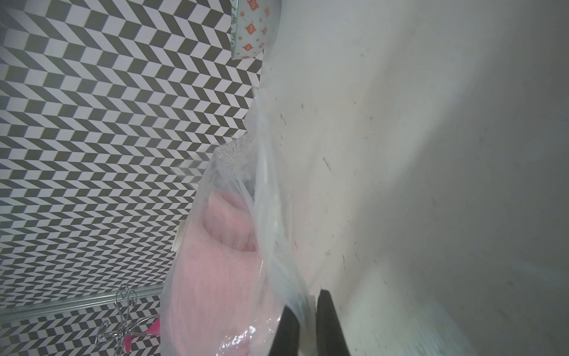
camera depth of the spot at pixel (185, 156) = 49.7 cm
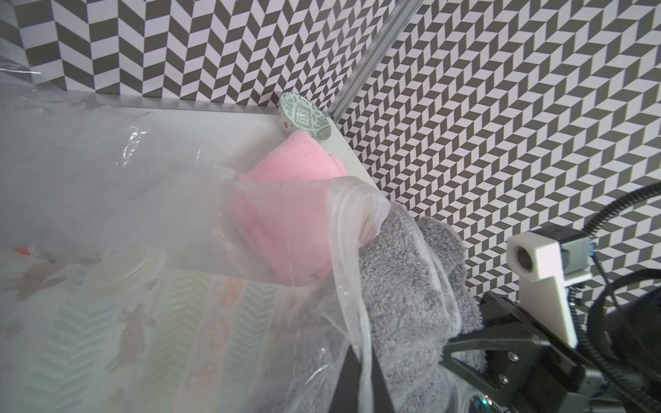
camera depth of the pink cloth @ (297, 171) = 39.0 cm
